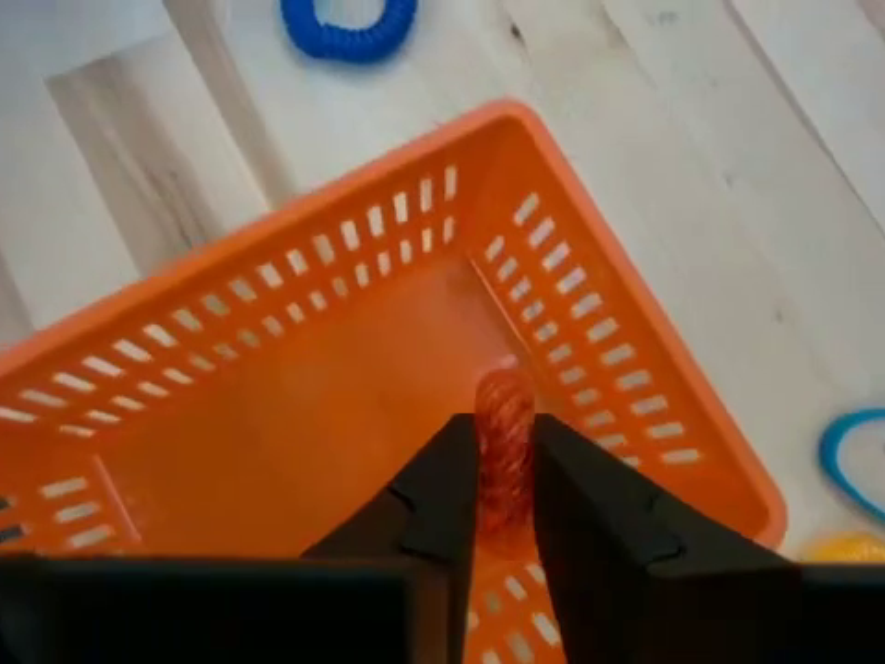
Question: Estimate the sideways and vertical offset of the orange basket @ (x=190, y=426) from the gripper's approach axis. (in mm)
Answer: Move 84 millimeters left and 29 millimeters down.

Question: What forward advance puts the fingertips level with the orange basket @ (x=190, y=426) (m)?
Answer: About 0.054 meters, forward only.

